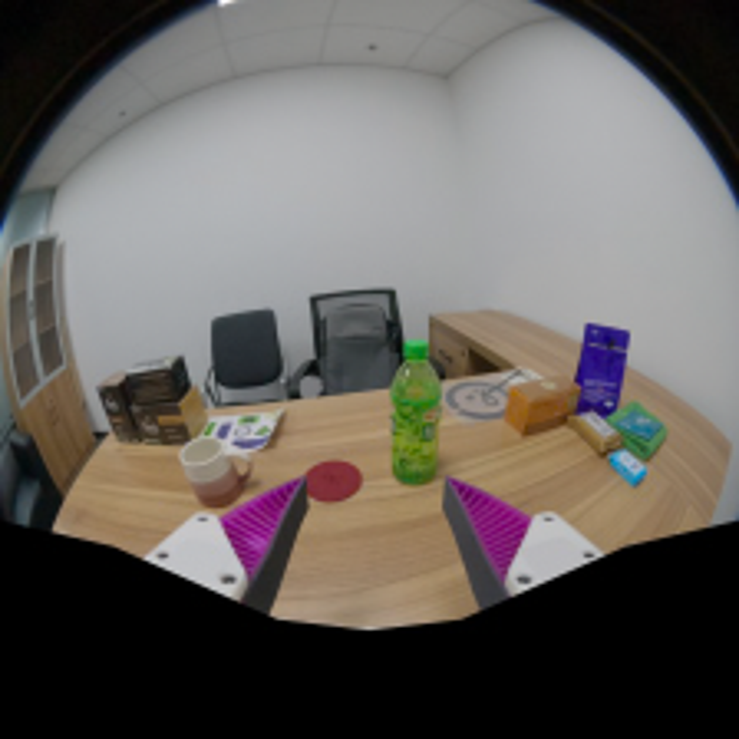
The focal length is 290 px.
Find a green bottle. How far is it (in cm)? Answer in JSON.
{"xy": [417, 417], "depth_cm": 34.7}
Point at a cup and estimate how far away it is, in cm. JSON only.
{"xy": [212, 470], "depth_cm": 32.7}
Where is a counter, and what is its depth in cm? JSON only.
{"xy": [397, 546], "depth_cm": 29.1}
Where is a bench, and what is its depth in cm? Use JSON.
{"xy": [364, 555], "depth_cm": 27.9}
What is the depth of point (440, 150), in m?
1.43
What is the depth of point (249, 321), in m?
1.39
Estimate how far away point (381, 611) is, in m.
0.21
